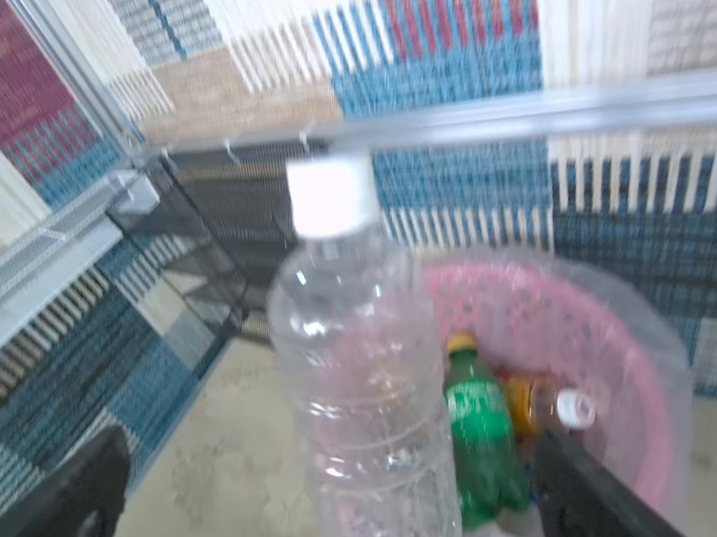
Q: Hooking the pink perforated bin near (550, 314) and towing it leftward across the picture would take it which way, away from the centre or toward the centre?
1) toward the centre
2) away from the centre
A: 1
Q: Would nudging the green bottle near (489, 468) a little to the left in the camera's view make the gap between the green bottle near (489, 468) and the gripper smaller or larger?
1) larger
2) smaller
A: 2
